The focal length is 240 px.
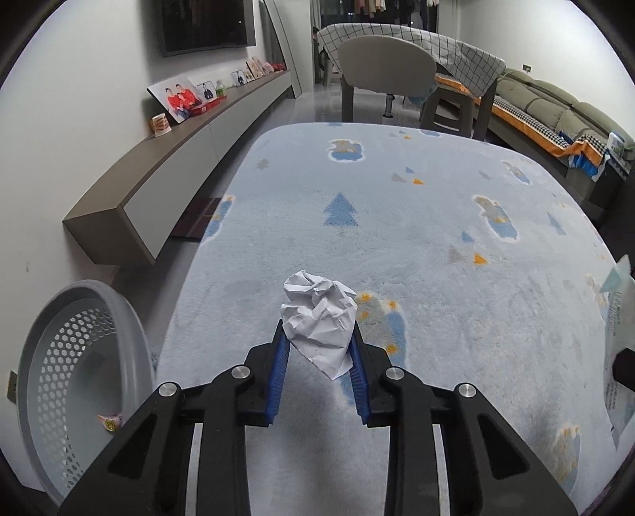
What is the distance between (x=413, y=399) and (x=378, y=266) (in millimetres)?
143

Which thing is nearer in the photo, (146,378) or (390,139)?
(146,378)

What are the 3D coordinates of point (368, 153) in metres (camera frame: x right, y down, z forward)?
(0.077, -0.171, 0.337)

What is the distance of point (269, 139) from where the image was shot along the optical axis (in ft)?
1.264

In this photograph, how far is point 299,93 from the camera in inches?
100.96

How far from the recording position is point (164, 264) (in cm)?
78.4

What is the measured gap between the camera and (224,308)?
0.581ft

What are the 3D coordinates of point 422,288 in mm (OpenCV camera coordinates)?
(84, 18, 184)

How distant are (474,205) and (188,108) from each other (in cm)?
114.3

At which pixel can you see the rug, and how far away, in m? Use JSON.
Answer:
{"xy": [437, 238], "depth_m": 0.219}

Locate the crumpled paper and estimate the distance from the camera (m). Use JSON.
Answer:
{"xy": [320, 324], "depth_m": 0.104}

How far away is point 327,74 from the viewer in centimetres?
289.5

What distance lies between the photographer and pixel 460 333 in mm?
157

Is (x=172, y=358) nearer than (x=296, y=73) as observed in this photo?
Yes

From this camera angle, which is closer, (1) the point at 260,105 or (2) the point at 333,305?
(2) the point at 333,305

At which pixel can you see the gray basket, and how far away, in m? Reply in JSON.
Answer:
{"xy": [135, 330], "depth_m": 0.148}

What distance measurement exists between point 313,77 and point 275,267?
3547 mm

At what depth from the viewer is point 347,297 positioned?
0.107 meters

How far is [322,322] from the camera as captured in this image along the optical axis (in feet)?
0.342

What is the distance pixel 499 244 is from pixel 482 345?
0.426 ft
